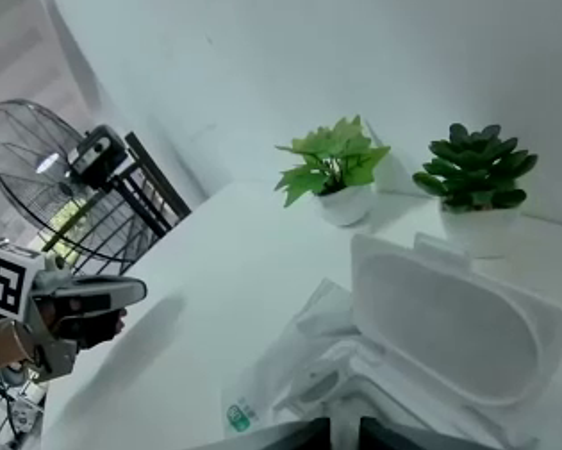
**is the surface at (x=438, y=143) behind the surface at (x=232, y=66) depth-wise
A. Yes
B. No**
B

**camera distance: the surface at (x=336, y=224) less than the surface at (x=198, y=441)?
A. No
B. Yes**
A

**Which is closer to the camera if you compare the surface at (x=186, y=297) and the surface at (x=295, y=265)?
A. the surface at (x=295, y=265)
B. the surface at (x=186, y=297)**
A

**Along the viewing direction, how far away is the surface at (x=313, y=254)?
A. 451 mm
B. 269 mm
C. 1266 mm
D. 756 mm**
B

